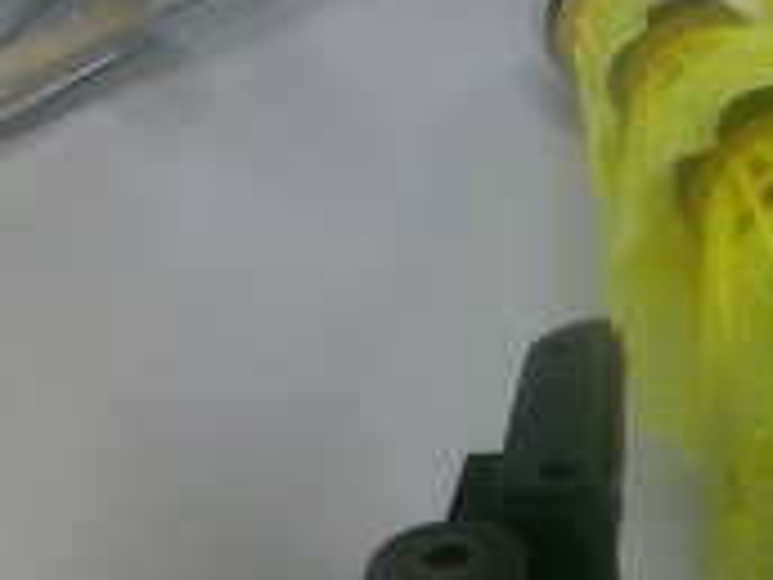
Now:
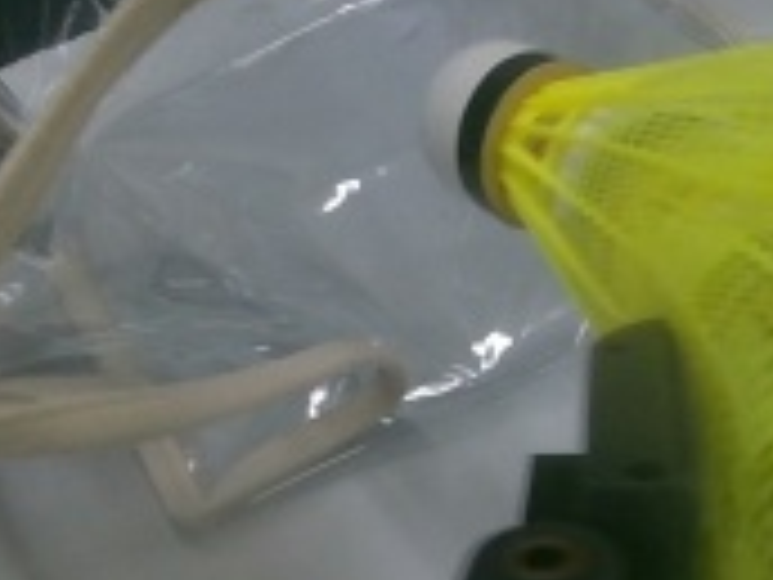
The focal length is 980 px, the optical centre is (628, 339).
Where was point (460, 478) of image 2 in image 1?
[225, 82]
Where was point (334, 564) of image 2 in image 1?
[68, 179]
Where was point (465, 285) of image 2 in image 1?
out of view
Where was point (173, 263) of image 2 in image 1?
out of view
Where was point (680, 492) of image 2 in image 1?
on the gripper
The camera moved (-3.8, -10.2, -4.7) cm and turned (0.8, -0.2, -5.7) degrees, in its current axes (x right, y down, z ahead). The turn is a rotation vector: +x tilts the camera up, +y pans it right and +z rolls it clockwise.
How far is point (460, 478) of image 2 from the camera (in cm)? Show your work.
In image 1: (225, 82)
Lens distortion: small
Without the rotation = (225, 82) rotated by (-0.8, 0.2, 5.7) degrees = (257, 59)
Disparity in y = 59 - 478 = -419 px
Pixels from centre = 59 - 339 = -280 px
Depth = (focal length · move down - pixels from centre · move ahead) / disparity = (980 · (-10.2) - (-280) · (-4.7)) / (-419) = (-9996 - 1316) / (-419) = -11312 / (-419) = 27.0 cm
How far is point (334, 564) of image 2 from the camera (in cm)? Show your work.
In image 1: (68, 179)
Lens distortion: small
Without the rotation = (68, 179) rotated by (-0.8, 0.2, 5.7) degrees = (92, 139)
Disparity in y = 139 - 564 = -425 px
Pixels from centre = 139 - 339 = -200 px
Depth = (focal length · move down - pixels from centre · move ahead) / disparity = (980 · (-10.2) - (-200) · (-4.7)) / (-425) = (-9996 - 940) / (-425) = -10936 / (-425) = 25.7 cm
